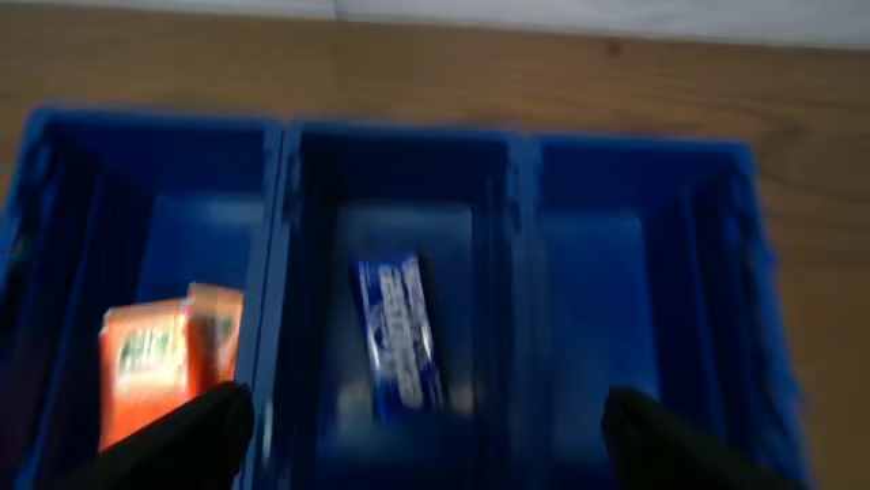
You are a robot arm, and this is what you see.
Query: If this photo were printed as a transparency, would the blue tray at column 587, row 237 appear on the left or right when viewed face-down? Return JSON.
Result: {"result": "left"}
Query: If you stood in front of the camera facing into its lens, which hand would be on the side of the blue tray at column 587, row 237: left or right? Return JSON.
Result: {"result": "left"}
